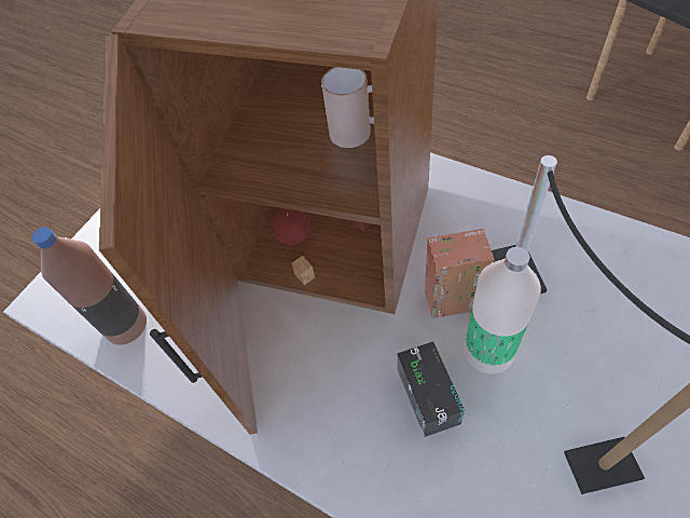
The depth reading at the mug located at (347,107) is 839 millimeters.
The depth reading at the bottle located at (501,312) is 806 millimeters.
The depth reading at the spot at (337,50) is 604 millimeters.
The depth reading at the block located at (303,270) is 1075 millimeters.
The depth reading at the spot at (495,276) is 794 millimeters.
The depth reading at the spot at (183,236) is 758 millimeters.
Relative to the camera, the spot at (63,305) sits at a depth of 1152 millimeters.
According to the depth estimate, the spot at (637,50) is 2385 millimeters from the camera.
